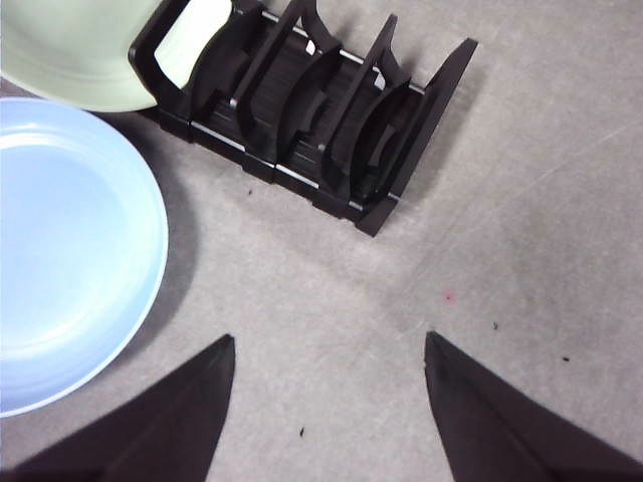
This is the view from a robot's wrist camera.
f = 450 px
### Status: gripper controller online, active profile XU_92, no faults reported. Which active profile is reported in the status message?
XU_92

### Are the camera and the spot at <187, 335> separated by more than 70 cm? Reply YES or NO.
NO

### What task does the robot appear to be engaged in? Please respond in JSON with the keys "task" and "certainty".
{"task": "placing plates in a rack", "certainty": "low"}

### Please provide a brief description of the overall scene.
A pale blue plate and part of a pale green dish lie at the left of a greyish, speckled surface, with a black slotted rack near the top. Two dark gripper fingers extend into view from the bottom edge, and nothing is held between them.

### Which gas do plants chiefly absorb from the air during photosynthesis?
Carbon dioxide

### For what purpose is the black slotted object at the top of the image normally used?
Holding dishes upright

